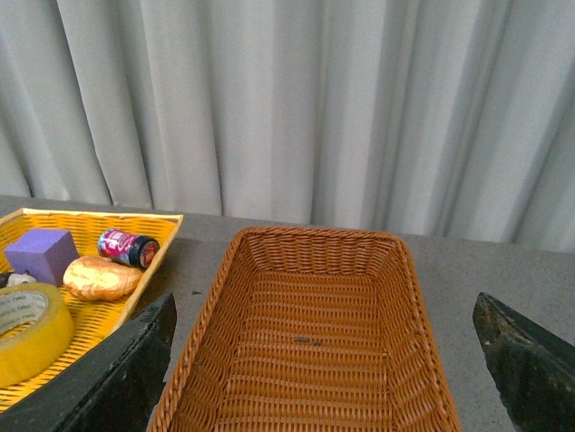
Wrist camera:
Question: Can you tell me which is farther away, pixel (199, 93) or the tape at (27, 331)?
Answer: Pixel (199, 93).

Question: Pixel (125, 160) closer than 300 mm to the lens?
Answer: No.

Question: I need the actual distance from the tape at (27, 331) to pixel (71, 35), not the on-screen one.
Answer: 427 mm.

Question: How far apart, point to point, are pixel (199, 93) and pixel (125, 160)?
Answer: 203 mm.

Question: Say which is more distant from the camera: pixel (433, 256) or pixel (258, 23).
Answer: Pixel (433, 256).

